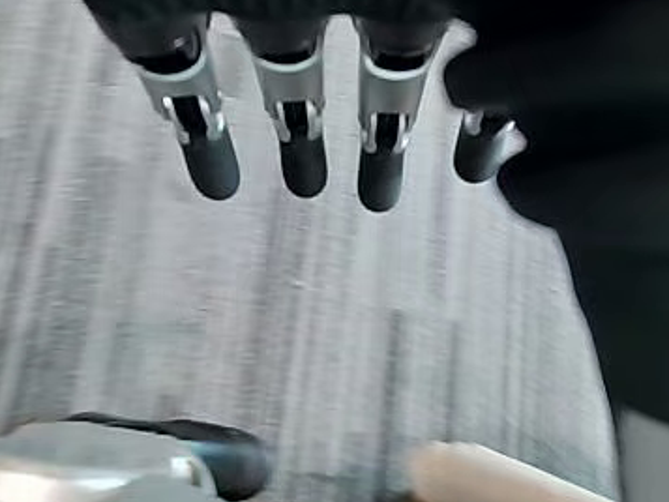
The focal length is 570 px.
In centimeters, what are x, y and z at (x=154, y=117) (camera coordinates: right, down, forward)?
(-18.4, -13.6, 58.8)

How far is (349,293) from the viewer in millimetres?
593

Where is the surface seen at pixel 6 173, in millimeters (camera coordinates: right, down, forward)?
(-308, -72, 540)

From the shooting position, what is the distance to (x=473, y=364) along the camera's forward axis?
0.610 meters

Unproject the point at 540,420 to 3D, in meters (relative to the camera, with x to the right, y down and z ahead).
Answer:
(0.228, 0.188, 0.616)

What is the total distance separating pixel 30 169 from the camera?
21.48 inches

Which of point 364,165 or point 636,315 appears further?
point 364,165

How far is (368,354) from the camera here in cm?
58.4

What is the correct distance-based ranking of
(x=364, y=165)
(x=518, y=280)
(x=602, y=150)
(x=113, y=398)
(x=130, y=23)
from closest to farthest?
1. (x=602, y=150)
2. (x=130, y=23)
3. (x=364, y=165)
4. (x=113, y=398)
5. (x=518, y=280)

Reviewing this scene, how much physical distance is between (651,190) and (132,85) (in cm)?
60.9

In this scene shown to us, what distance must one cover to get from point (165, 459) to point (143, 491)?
0.245 ft

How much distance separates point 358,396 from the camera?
57.2 cm

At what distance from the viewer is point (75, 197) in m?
0.549

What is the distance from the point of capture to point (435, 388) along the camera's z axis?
23.35 inches

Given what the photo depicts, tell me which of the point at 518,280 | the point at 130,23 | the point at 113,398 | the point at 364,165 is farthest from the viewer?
the point at 518,280

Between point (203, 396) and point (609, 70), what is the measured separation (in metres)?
0.528

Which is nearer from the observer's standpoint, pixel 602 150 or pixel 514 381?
pixel 602 150

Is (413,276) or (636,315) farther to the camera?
(413,276)

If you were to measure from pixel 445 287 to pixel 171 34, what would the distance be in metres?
0.537

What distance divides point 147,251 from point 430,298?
0.297m

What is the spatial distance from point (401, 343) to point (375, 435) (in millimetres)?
98

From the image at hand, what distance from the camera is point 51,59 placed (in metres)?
0.578

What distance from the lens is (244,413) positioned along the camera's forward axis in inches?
21.31
